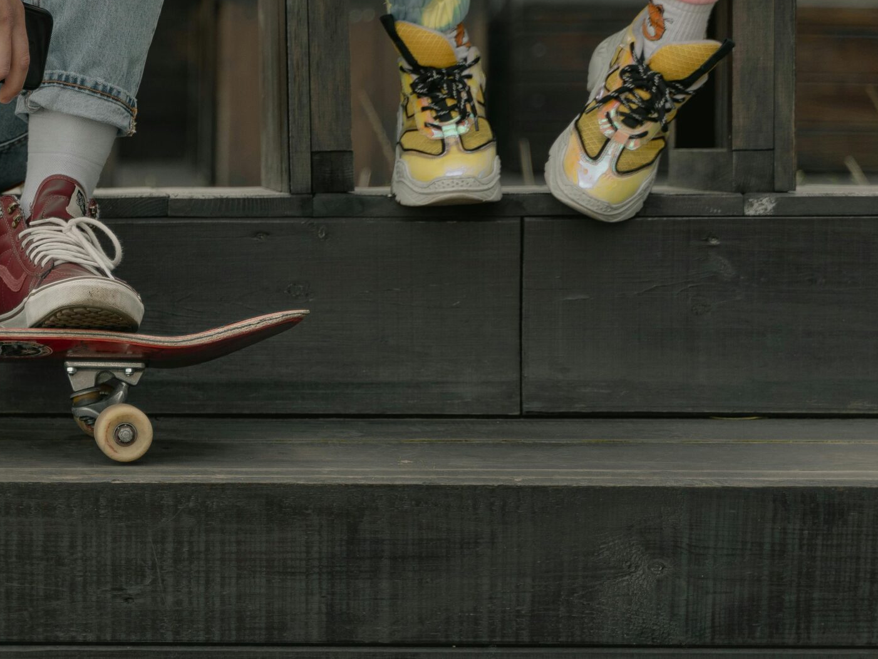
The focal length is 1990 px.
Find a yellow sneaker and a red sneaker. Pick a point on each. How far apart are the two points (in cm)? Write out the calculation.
Yellow sneaker: at (625, 121), depth ≈ 196.9 cm
Red sneaker: at (59, 264), depth ≈ 181.9 cm
Gap in the image plane ≈ 56.6 cm
Depth gap = 196.9 − 181.9 = 15.0 cm
Straight-line distance = √(gap in the image plane² + depth gap²) = √(56.6² + 15.0²) = 58.6 cm
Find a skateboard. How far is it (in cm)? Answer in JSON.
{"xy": [72, 350], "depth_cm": 177.6}
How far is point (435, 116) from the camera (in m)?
1.995
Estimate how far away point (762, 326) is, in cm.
201.8
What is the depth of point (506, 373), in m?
2.024
